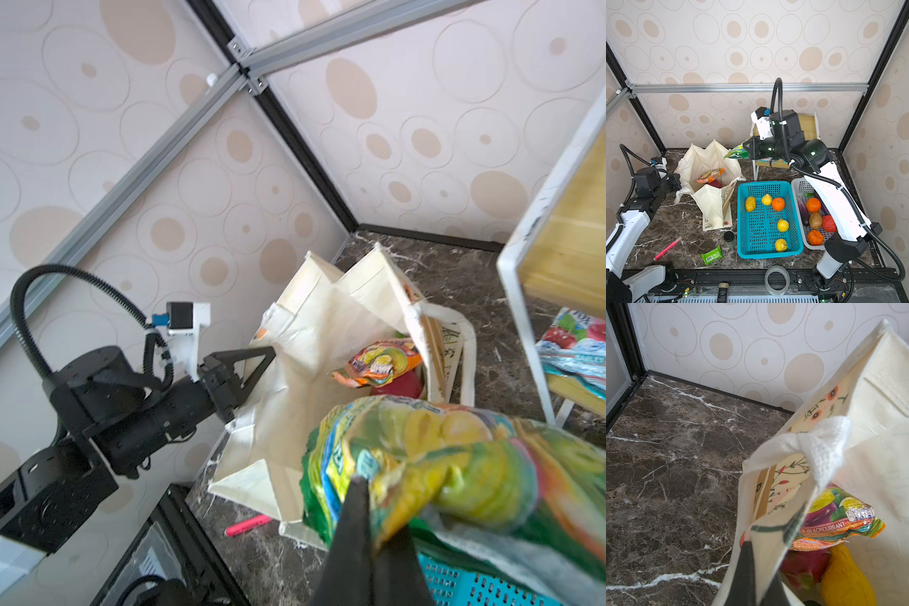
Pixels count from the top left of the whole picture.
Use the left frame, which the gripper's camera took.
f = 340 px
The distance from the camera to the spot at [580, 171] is 8.7 in.
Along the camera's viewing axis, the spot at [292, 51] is 22.3 in out.
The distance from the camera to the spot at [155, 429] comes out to 16.7 in.
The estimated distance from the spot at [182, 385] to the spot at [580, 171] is 17.9 in.
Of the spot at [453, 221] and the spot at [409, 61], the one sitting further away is the spot at [453, 221].
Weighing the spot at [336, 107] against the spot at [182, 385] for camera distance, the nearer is the spot at [182, 385].
